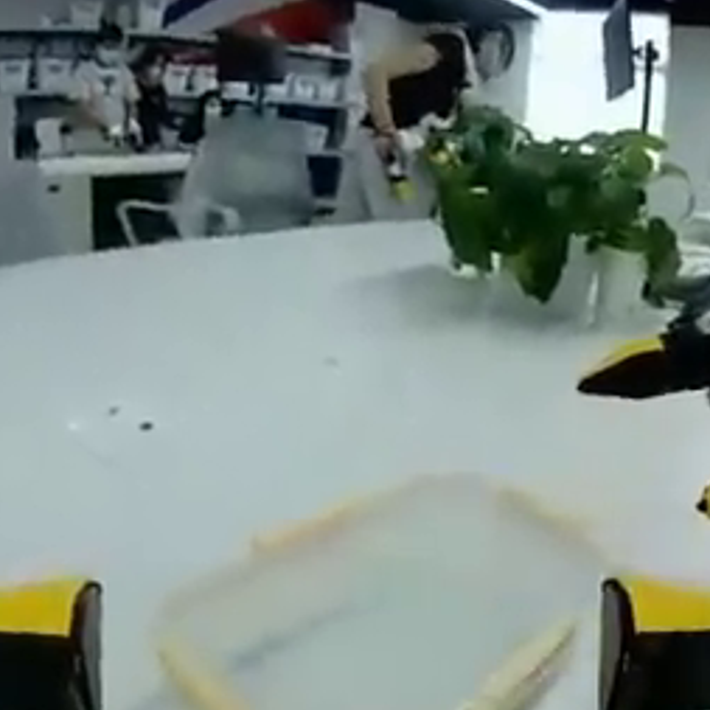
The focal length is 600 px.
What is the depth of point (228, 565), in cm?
30.4
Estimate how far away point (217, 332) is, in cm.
65.8
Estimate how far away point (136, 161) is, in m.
2.993
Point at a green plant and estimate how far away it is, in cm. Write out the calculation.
Location: (517, 195)
Edge pixels: (551, 293), (556, 142)
Apparent size = √((556 − 551)² + (293 − 142)²) = 151 px
True size ≈ 20.3 cm
Depth = focal length × true size ÷ apparent size = 600 × 20.3 ÷ 151 = 80.7 cm
